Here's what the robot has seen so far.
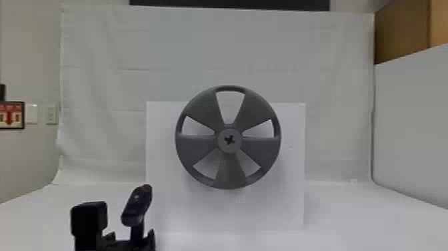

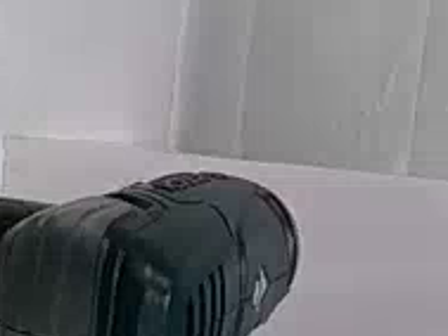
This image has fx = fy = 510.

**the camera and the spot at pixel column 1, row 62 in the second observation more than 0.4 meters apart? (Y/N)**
N

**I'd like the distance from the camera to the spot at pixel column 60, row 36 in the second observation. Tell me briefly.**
Somewhere near 0.399 meters.

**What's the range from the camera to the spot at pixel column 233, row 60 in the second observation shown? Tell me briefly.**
That's 0.877 meters.

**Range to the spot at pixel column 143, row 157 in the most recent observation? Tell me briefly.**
Around 0.313 meters.

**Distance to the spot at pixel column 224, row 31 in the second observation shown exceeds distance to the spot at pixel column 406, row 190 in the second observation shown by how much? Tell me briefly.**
About 0.578 meters.

